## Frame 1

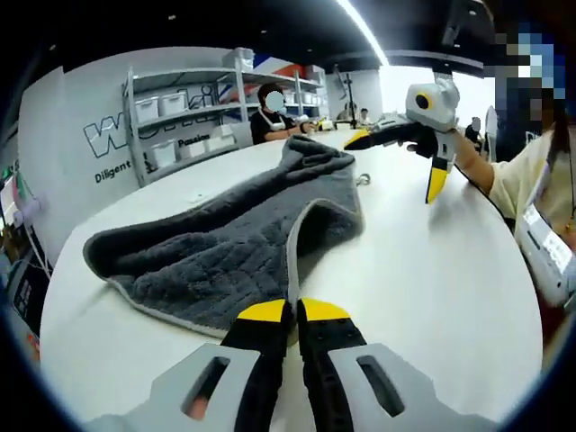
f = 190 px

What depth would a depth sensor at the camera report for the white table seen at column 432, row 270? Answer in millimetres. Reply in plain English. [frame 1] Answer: Looking through the camera, the white table seen at column 432, row 270 is about 132 mm away.
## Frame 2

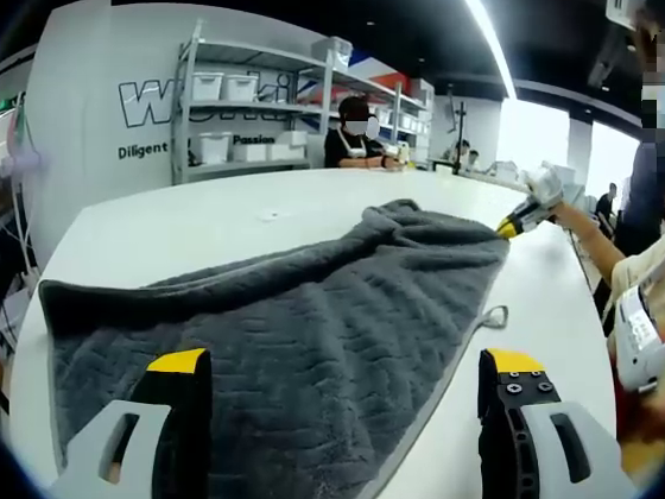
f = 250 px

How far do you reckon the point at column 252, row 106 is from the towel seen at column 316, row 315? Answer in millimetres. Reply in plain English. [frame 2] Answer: The distance separating the point at column 252, row 106 and the towel seen at column 316, row 315 is roughly 2208 mm.
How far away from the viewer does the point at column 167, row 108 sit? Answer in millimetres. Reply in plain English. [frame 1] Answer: Measured from the camera, the point at column 167, row 108 is 1473 mm away.
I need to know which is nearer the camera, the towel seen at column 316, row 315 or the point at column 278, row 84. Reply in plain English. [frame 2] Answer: Weighing the towel seen at column 316, row 315 against the point at column 278, row 84 for camera distance, the nearer is the towel seen at column 316, row 315.
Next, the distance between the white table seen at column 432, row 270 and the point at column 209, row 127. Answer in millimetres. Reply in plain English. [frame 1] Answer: The 3D distance between the white table seen at column 432, row 270 and the point at column 209, row 127 comes to 3134 mm.
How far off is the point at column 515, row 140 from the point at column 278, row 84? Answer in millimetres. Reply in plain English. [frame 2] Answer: A straight line from the point at column 278, row 84 to the point at column 515, row 140 would be 5098 mm long.
